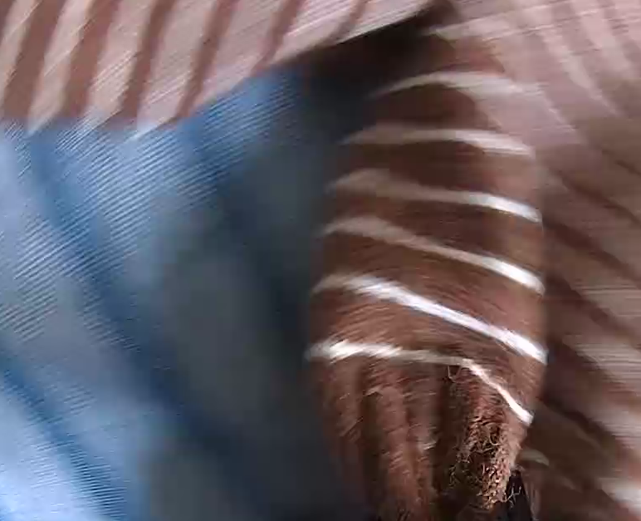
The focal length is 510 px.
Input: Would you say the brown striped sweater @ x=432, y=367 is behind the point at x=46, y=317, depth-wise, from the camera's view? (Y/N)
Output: N
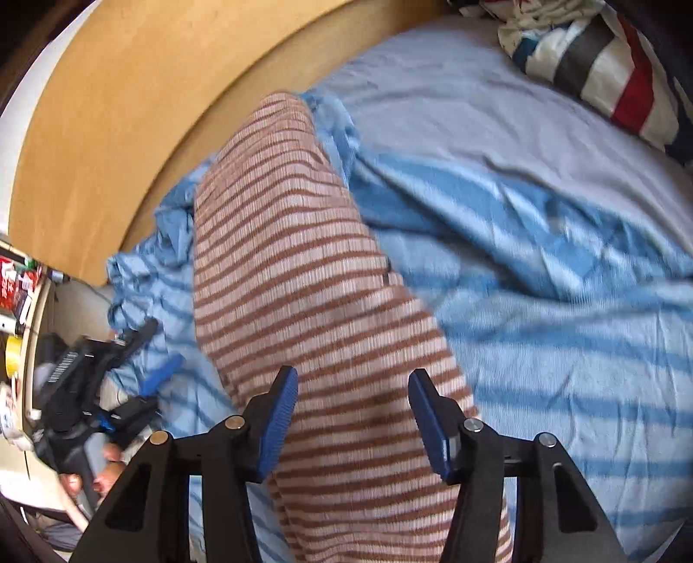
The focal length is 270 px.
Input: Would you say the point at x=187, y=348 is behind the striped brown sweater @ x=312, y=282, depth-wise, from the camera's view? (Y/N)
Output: Y
